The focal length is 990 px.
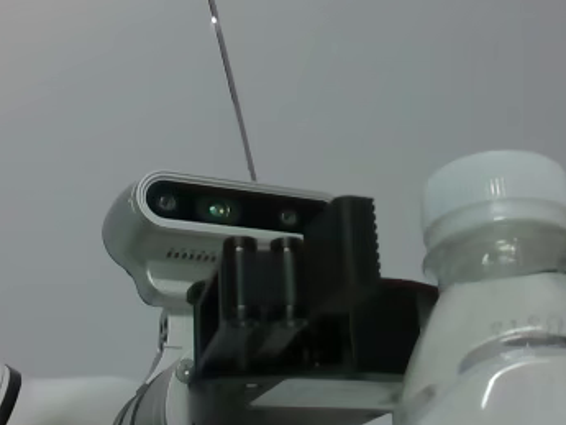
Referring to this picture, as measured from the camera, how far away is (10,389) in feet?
1.33

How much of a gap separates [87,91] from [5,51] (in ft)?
0.21

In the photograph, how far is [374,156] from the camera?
0.77 metres

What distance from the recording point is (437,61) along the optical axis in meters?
0.78

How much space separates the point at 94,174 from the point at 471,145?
0.29 metres

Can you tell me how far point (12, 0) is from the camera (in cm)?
72.7

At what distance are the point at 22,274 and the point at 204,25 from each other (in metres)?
0.23

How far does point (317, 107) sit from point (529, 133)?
0.17 m

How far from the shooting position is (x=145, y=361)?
74.2 centimetres

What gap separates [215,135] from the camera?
29.55 inches

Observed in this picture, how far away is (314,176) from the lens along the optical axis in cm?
76.3

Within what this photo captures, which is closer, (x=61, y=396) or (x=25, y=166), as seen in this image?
(x=61, y=396)

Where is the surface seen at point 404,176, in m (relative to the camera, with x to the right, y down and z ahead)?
(0.095, -0.028, 0.775)

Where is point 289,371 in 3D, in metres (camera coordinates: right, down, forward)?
(0.002, 0.046, 0.283)

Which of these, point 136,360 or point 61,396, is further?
point 136,360

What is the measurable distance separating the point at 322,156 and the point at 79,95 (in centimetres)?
18.6

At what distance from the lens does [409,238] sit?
77.5 cm

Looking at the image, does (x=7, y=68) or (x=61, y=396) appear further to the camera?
(x=7, y=68)

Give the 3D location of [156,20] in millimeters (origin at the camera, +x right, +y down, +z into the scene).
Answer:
(-93, -142, 743)

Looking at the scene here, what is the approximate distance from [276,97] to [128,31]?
11.9 centimetres

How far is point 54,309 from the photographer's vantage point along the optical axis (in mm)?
733
